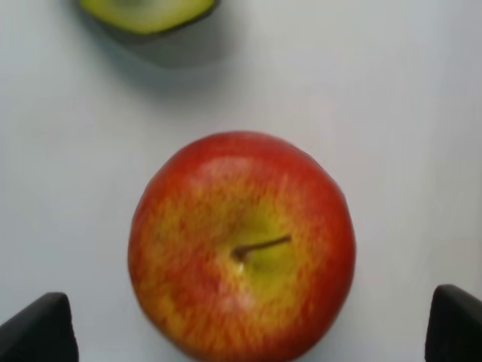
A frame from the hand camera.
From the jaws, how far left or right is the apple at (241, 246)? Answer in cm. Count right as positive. -0.4
